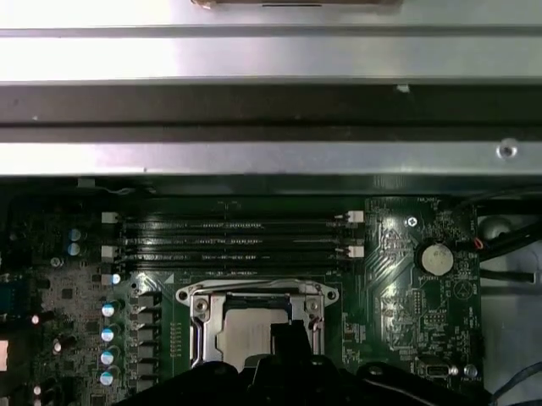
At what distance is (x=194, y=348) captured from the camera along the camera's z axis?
0.207 metres

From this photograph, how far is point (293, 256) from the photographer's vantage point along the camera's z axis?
0.213 m

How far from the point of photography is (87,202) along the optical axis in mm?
217

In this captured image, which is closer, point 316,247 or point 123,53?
point 316,247

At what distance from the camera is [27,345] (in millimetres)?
201

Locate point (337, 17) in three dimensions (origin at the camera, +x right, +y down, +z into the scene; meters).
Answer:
(0.051, -0.141, 0.248)

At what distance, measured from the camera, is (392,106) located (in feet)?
0.218

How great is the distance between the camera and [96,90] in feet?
0.221

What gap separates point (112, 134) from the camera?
0.068 meters

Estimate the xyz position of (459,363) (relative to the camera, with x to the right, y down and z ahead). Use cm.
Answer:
(12.1, 10.0, 21.1)

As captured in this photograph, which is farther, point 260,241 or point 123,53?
point 123,53

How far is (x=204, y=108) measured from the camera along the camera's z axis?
6.7cm

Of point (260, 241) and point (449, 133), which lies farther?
point (260, 241)

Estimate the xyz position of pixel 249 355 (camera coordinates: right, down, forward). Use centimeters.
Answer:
(-1.2, 9.1, 20.3)

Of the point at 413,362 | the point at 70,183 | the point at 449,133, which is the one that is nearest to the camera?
the point at 449,133

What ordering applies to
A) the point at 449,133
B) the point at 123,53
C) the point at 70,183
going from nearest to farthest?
the point at 449,133
the point at 70,183
the point at 123,53

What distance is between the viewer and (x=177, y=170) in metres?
0.068

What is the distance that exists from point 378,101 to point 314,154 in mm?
16

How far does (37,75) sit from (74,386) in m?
0.220

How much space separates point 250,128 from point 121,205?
173mm

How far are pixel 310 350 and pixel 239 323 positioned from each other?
0.303 feet

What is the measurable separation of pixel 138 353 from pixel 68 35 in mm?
233

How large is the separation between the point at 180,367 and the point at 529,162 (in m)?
0.210
